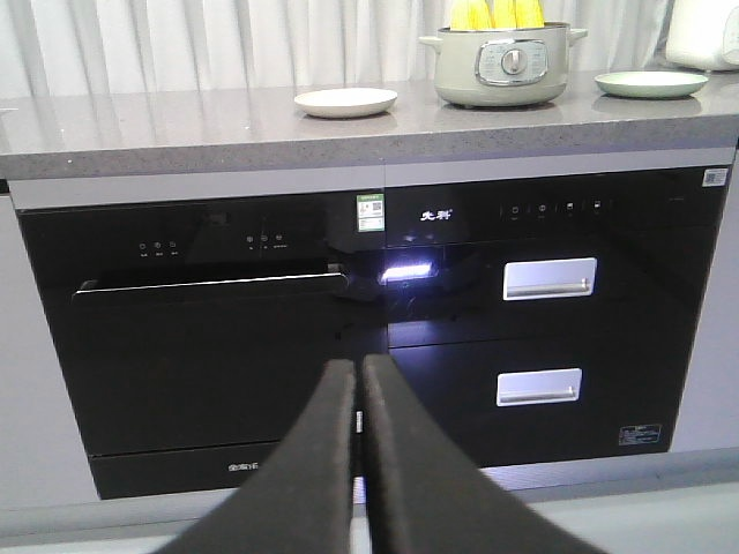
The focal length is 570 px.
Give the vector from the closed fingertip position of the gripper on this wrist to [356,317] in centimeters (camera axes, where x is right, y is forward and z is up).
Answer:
(0.0, 91.2, -8.8)

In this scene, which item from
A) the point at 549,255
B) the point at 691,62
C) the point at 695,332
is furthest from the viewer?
the point at 691,62

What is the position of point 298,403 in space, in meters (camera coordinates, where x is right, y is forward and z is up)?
(-0.111, 1.097, -0.288)

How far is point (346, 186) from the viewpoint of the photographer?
3.062ft

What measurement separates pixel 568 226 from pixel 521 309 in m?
0.17

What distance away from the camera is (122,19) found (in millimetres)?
1384

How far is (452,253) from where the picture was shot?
1.00 metres

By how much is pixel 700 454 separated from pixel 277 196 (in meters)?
1.06

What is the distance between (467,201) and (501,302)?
0.21 metres

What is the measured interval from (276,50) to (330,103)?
15.77 inches

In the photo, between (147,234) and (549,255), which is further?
(549,255)

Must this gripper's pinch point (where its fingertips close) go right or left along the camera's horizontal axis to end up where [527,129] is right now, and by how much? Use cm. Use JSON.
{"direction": "right", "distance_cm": 26.8}

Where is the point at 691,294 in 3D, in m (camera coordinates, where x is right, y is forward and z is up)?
(0.617, 1.063, -0.077)

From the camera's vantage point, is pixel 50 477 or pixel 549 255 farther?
pixel 50 477

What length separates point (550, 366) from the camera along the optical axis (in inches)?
43.79

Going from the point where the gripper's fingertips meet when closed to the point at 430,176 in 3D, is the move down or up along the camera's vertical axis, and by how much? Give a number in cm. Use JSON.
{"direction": "up", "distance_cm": 15.6}

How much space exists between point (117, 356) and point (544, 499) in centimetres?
93.1

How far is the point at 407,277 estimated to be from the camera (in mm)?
1009

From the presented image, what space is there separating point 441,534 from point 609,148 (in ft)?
3.21

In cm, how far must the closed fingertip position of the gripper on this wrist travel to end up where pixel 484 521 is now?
5.8

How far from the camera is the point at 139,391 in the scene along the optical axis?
1052 mm

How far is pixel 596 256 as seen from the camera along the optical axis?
40.11 inches

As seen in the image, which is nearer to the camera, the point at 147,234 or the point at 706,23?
the point at 147,234

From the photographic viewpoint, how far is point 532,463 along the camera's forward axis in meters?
1.22

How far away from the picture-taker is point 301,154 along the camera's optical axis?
901 mm

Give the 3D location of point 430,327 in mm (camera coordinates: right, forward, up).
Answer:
(136, 1054, -137)

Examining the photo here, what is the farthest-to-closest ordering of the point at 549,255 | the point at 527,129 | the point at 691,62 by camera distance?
the point at 691,62 > the point at 549,255 > the point at 527,129
